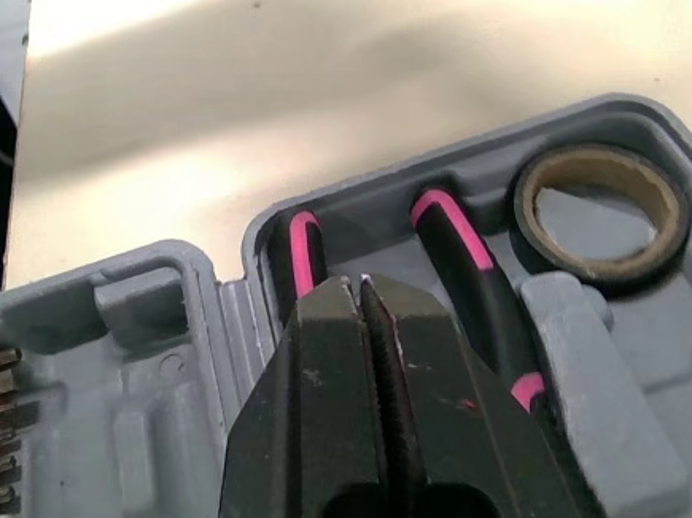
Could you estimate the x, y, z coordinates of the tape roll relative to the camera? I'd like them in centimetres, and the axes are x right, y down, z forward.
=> (8.1, -2.1, 16.5)
